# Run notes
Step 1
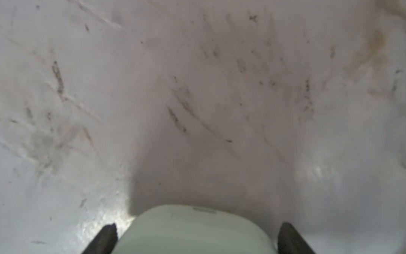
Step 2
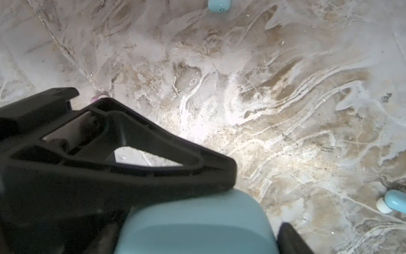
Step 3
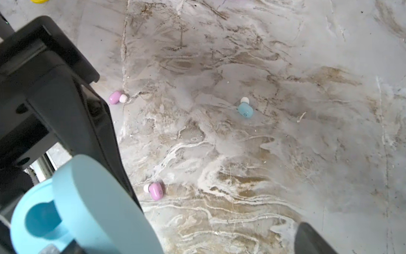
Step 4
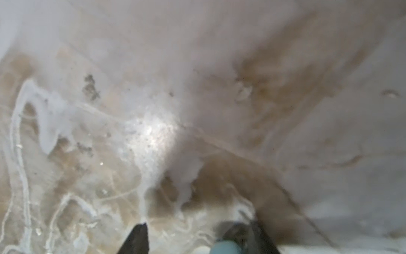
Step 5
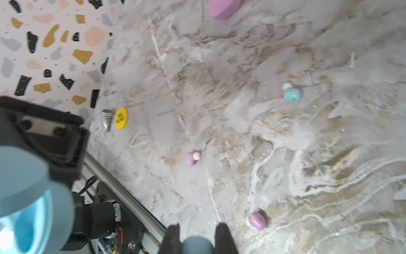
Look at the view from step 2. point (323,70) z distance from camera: 8.9 inches
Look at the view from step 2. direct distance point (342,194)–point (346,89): 3.8 inches
